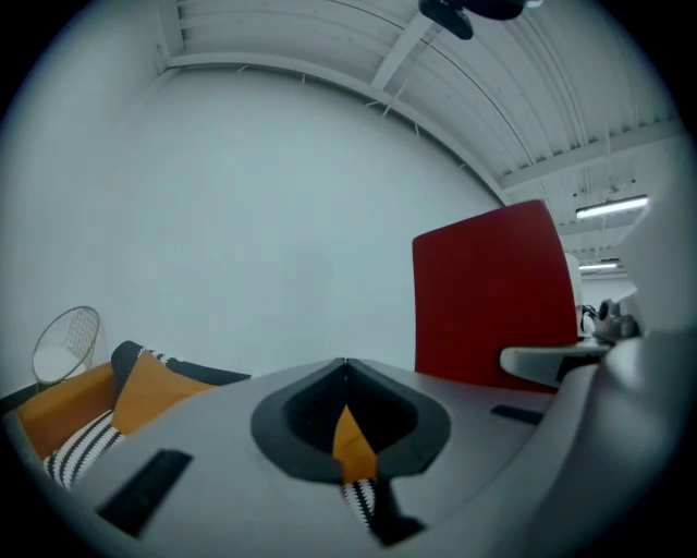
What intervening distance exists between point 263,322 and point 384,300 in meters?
0.653

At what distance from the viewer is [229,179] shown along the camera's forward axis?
2.145ft

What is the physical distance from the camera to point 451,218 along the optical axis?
1229 millimetres

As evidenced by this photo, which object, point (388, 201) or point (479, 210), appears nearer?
point (388, 201)

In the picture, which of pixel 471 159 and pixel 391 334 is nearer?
pixel 391 334

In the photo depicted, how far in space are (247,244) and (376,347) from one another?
0.857 metres

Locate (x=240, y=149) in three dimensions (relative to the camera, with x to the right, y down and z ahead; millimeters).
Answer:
(-592, -715, 667)

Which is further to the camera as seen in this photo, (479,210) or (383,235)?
(479,210)

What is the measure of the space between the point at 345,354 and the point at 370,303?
0.307m

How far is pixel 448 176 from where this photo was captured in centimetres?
128.3

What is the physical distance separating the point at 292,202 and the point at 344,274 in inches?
18.20

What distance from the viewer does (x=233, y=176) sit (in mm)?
661

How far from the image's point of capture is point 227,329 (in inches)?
24.94

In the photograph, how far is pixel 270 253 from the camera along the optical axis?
0.729 meters

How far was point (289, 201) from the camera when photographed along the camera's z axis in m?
0.769

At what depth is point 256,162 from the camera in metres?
0.705

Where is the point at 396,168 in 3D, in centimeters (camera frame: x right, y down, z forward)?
(35.8, -81.4, 104.3)
